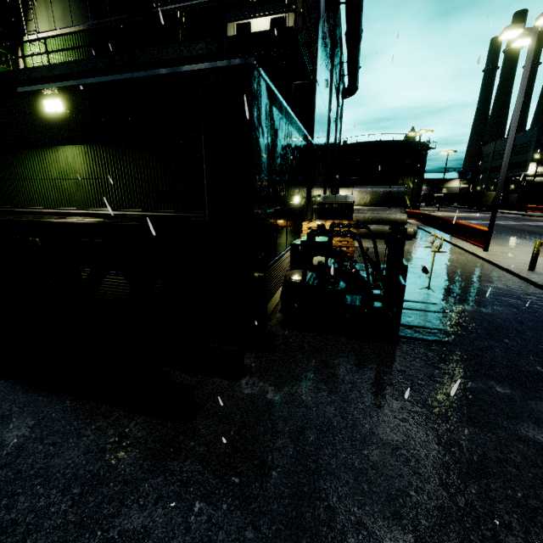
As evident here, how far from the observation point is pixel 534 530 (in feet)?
8.31

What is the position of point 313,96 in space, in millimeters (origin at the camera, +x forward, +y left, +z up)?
(11383, -1761, 7345)

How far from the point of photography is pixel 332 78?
17.9m

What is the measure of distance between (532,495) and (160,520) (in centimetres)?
379

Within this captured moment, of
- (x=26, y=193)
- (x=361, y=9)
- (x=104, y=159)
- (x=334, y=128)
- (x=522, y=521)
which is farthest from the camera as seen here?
(x=334, y=128)

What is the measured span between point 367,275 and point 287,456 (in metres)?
3.59

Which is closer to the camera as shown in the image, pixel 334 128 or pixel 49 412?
pixel 49 412

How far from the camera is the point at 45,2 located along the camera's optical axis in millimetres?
13859

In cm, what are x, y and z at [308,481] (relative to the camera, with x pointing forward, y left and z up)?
(295, -40, -228)

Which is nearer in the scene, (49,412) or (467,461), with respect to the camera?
(467,461)

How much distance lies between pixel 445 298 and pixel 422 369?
14.3 ft

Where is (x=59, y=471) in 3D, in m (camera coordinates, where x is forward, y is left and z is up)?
(3.04, 2.37, -2.24)

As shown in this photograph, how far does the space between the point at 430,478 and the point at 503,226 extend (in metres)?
34.3

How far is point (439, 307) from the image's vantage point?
297 inches

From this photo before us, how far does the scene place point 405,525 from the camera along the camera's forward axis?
8.41ft

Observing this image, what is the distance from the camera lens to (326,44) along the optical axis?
1477cm

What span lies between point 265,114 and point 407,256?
36.7ft

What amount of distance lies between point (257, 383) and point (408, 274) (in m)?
8.54

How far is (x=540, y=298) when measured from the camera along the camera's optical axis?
326 inches

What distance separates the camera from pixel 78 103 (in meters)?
5.76

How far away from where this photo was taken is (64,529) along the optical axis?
2.52 m

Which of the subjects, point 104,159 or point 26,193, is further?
point 26,193

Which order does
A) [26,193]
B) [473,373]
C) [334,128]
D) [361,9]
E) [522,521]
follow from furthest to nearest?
[334,128], [361,9], [26,193], [473,373], [522,521]
